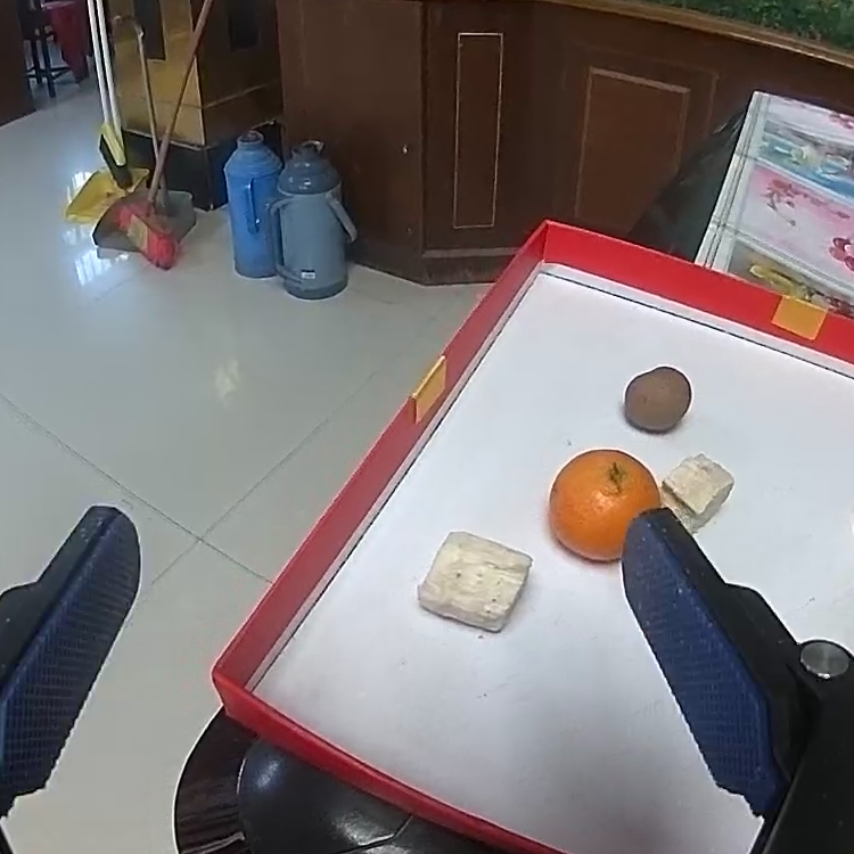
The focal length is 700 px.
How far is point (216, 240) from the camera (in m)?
2.003
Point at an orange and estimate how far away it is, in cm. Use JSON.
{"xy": [600, 490], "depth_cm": 19.7}
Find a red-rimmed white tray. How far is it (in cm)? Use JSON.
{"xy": [543, 737], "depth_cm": 16.2}
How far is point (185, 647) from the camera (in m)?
0.977
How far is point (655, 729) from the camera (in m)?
0.161
